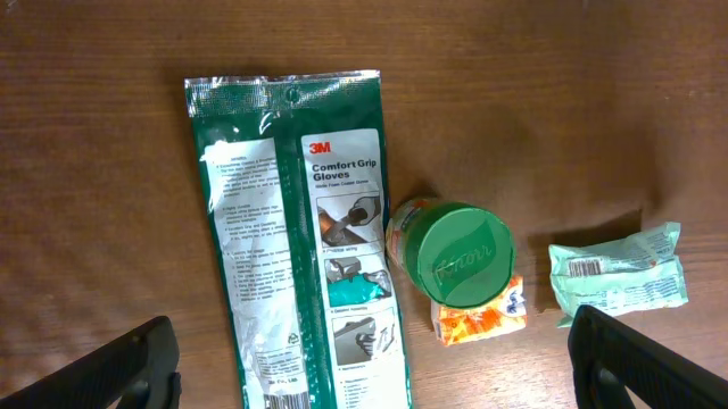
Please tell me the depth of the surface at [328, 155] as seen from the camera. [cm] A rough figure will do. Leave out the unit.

28

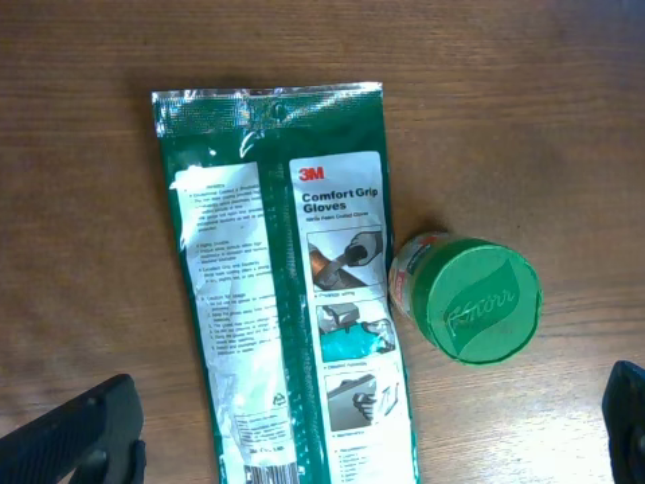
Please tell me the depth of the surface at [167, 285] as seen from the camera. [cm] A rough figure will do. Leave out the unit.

29

